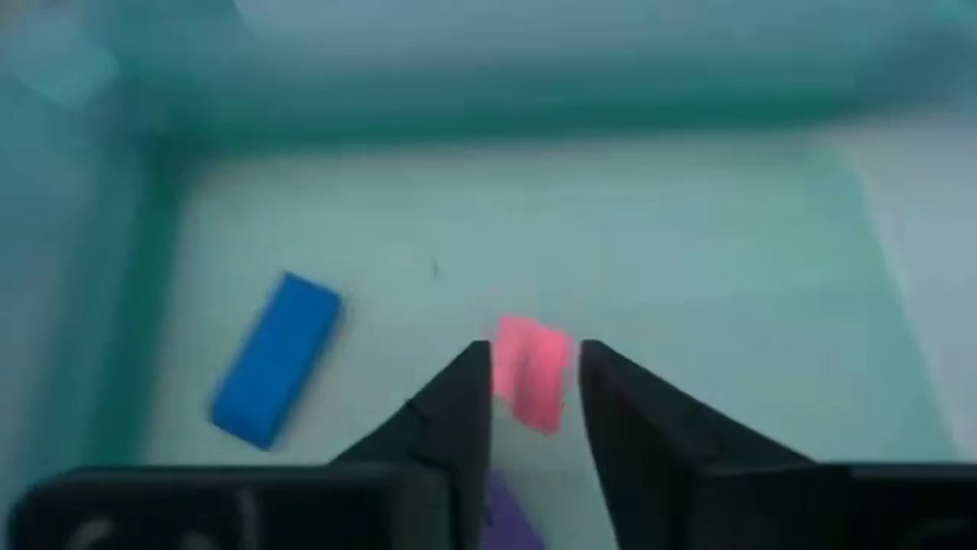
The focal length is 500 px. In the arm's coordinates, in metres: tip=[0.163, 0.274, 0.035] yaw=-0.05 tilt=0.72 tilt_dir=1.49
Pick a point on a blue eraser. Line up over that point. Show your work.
Blue eraser: pixel (277, 358)
Spot straight below the gripper: (522, 395)
Offset right in the image ≈ -0.075 m
Offset up in the image ≈ 0.010 m
Image right, in the arm's axes = (cos(yaw), sin(yaw)) = (cos(-0.05), sin(-0.05)) = (0.999, -0.050)
Image up, in the arm's axes = (-sin(yaw), cos(yaw)) = (0.050, 0.999)
Move = offset right × image right + offset up × image up = -0.075 × (0.999, -0.050) + 0.010 × (0.050, 0.999) = (-0.074, 0.014) m
Goal = tip + move = (0.163, 0.274) + (-0.074, 0.014) = (0.089, 0.288) m
Length of the move = √((-0.074)² + 0.014²) = 0.075 m
Lined up to begin with (within 0.02 m)? 0.075 ≥ 0.02, so no
